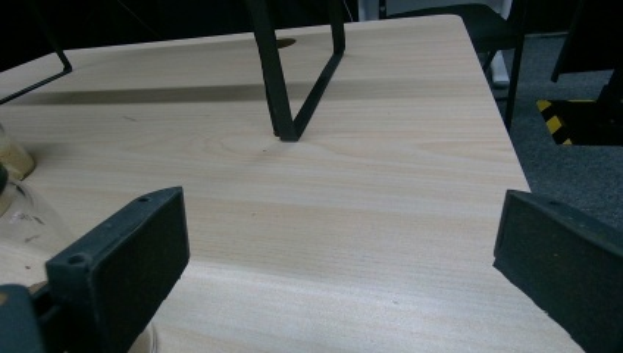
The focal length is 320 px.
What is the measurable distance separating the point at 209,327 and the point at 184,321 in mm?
13

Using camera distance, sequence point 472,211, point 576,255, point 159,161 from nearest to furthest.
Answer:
1. point 576,255
2. point 472,211
3. point 159,161

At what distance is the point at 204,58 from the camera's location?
0.464 meters

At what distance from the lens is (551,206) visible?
7.2cm

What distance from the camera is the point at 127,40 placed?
150.9 cm

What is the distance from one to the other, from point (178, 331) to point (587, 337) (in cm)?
13.9

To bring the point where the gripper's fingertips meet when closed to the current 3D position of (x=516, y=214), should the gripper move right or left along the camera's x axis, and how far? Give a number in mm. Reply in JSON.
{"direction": "right", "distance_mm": 42}

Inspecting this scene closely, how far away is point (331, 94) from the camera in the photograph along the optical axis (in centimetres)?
30.1

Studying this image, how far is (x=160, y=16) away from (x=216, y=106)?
1.715 meters

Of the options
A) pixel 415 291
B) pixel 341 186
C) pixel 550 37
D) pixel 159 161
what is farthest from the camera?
pixel 550 37

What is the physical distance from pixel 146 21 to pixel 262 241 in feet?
6.022

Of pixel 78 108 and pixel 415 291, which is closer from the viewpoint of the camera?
pixel 415 291

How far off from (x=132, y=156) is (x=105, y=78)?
10.89 inches

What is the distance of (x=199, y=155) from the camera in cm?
25.0

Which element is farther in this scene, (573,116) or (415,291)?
(573,116)

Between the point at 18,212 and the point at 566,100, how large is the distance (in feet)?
5.642

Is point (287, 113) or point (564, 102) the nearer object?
point (287, 113)

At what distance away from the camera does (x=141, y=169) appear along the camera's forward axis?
0.808ft

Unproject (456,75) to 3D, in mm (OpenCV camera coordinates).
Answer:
(135, -93, 296)

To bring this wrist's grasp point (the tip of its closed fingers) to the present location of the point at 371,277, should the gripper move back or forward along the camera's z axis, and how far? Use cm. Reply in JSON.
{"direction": "forward", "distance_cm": 3.2}

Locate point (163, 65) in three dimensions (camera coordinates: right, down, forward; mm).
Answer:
(-217, -163, 470)

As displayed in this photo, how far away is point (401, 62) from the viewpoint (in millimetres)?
339

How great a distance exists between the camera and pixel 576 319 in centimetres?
6.4

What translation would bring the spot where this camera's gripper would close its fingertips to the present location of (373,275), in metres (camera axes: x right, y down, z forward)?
(0.020, 0.039, 0.032)

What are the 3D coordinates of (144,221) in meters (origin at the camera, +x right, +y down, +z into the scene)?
(-0.037, 0.010, 0.070)

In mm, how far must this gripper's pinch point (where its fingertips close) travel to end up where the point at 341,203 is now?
73

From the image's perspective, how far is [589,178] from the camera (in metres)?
0.988
